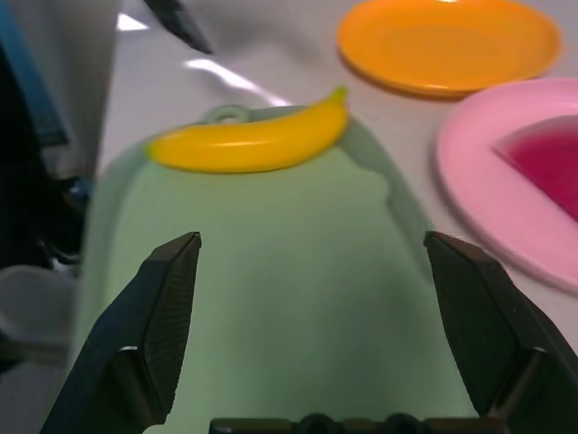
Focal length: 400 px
Prompt: Would you say the point at (x=301, y=97) is behind the point at (x=335, y=182), depth-wise, from the camera's view?
Response: yes

Prompt: How far back from the lens is the point at (x=530, y=228)?
Response: roughly 244 millimeters

Prompt: What's the depth of the point at (x=535, y=217) in this frame?
Response: roughly 250 millimeters

